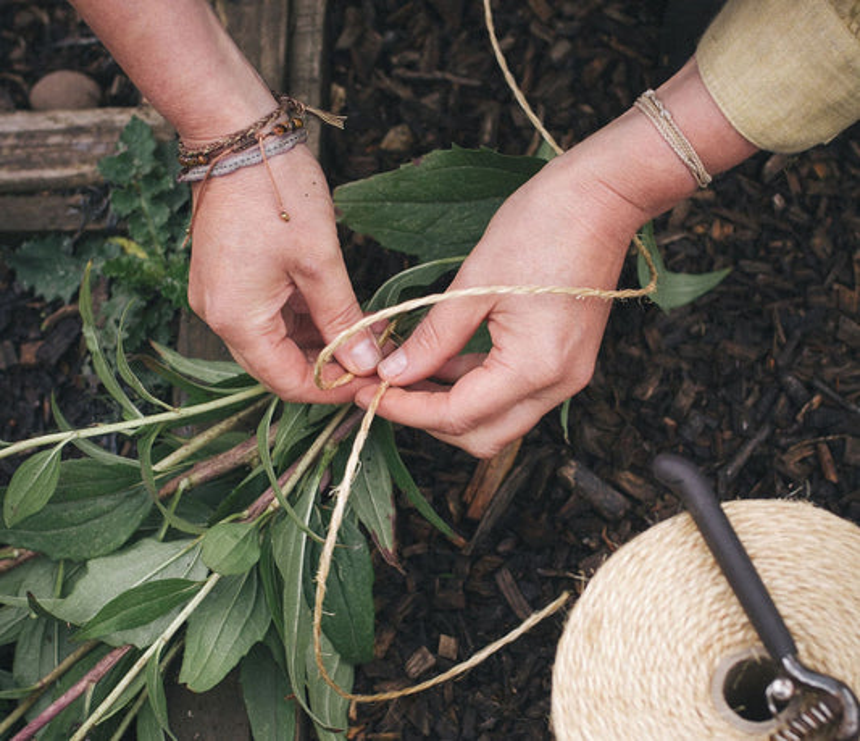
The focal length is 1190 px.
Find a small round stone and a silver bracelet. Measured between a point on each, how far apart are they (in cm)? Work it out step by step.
Small round stone: pixel (65, 92), depth ≈ 75.1 cm
Silver bracelet: pixel (246, 157), depth ≈ 49.0 cm
Gap in the image plane ≈ 17.7 cm
Depth gap = 75.1 − 49.0 = 26.1 cm
Total distance = √(gap in the image plane² + depth gap²) = √(17.7² + 26.1²) = 31.5 cm
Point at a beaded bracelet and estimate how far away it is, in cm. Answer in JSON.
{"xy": [250, 147], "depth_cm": 49.1}
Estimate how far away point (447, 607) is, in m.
0.661
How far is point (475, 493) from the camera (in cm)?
66.6
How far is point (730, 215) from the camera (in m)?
0.695
